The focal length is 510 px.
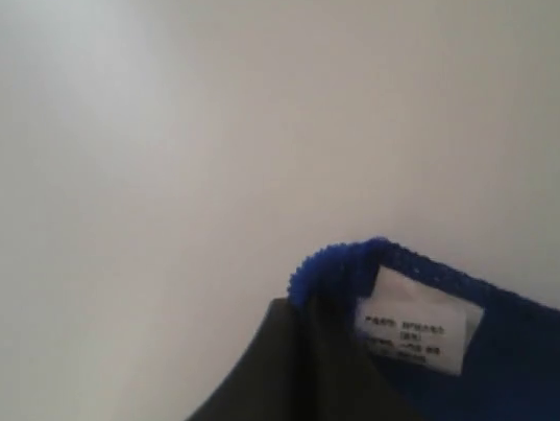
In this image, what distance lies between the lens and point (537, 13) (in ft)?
0.631

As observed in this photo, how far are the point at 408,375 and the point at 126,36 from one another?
0.150 m

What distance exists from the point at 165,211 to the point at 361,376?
0.097 m

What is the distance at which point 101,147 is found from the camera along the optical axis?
17.2 centimetres

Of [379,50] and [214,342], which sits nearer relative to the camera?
[214,342]

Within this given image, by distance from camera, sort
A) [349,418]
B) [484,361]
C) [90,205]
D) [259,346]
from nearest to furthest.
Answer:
1. [349,418]
2. [259,346]
3. [484,361]
4. [90,205]

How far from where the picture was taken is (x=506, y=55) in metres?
0.185

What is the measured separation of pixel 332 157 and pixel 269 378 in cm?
10.0

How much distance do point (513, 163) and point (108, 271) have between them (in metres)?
0.133

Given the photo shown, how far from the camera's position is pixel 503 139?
6.75 inches

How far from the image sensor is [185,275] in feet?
0.507

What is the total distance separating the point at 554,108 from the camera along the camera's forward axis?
176 millimetres

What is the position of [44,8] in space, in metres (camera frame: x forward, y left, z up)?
(0.194, 0.088, 0.075)

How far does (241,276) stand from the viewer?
0.506 feet

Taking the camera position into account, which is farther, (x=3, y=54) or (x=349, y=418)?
(x=3, y=54)

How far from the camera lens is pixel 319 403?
0.077 metres

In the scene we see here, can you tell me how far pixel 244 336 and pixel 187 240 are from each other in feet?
0.112

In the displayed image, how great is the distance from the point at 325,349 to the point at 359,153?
9.2 cm

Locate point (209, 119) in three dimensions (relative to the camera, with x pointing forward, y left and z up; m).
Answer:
(0.176, 0.024, 0.031)

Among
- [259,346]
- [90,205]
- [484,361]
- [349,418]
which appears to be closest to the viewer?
[349,418]

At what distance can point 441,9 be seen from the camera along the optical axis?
19.3cm

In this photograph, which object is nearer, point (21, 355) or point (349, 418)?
point (349, 418)

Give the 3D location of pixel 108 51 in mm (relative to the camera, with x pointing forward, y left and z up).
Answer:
(187, 61, 57)
